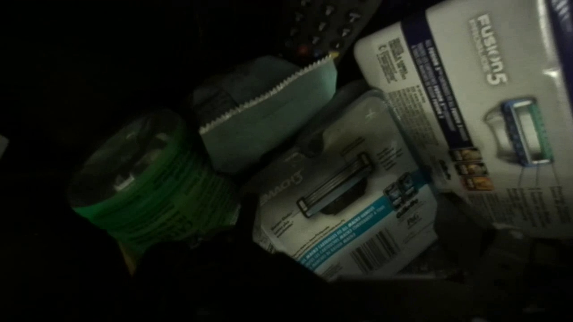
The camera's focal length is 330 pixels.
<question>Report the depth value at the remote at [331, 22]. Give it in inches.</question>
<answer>6.7in</answer>
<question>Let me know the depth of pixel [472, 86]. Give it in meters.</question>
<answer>0.155m</answer>
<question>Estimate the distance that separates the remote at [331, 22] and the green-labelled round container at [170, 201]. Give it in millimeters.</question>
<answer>120mm</answer>
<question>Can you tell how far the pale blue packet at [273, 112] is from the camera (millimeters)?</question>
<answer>170mm</answer>
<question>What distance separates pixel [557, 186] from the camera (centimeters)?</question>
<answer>16.0cm</answer>
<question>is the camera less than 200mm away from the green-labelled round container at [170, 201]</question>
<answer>yes</answer>
